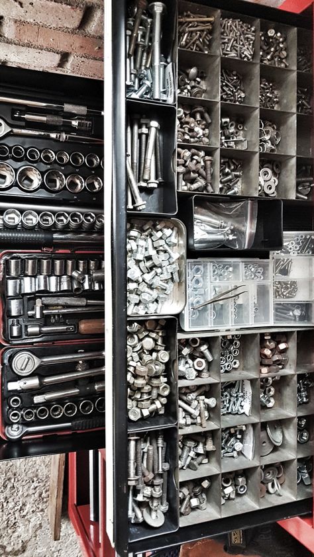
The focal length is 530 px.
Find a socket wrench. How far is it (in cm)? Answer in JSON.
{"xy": [51, 428], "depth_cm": 100.3}
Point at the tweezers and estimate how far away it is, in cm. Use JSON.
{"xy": [220, 297], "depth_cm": 95.2}
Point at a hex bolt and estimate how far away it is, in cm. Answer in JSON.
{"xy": [134, 187], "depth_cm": 86.7}
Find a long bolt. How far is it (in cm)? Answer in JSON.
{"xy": [150, 149], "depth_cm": 89.8}
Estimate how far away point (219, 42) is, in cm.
92.3
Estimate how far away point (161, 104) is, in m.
0.857
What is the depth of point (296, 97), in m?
0.990
